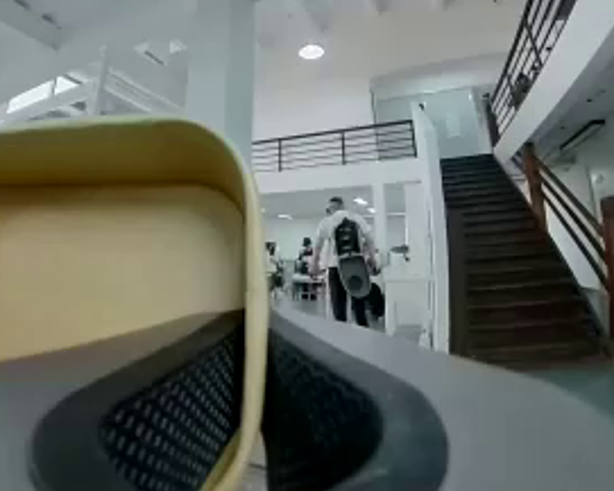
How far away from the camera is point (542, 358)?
2.673 meters

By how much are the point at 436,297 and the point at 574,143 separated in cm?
357.2

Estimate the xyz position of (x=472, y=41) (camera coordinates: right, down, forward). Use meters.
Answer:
(3.705, -4.096, 6.239)

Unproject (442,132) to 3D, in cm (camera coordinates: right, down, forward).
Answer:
(312.9, -241.1, 733.4)

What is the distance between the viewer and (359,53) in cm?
709.0

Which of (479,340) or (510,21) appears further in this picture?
(510,21)

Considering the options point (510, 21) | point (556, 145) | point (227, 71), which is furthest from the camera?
point (510, 21)

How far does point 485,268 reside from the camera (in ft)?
12.396

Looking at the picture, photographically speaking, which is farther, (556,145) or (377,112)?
(377,112)

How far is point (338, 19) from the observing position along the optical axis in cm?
678.7

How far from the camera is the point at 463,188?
5421 millimetres

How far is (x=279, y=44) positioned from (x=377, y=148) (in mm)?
3428

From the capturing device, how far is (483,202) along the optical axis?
194.30 inches

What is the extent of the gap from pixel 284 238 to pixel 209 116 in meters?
7.651

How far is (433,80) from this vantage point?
721.4cm

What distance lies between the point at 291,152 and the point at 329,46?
2766 millimetres

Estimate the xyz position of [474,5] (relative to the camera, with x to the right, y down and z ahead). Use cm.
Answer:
(392.1, -496.8, 608.7)

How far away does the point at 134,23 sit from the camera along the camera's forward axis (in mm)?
1602

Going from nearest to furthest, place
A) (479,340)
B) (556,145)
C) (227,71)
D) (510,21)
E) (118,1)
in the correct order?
(227,71) < (118,1) < (479,340) < (556,145) < (510,21)

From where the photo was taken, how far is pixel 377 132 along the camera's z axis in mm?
7247

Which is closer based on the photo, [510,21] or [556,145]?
[556,145]

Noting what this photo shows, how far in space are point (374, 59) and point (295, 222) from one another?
174.80 inches

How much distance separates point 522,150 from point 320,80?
4.776m
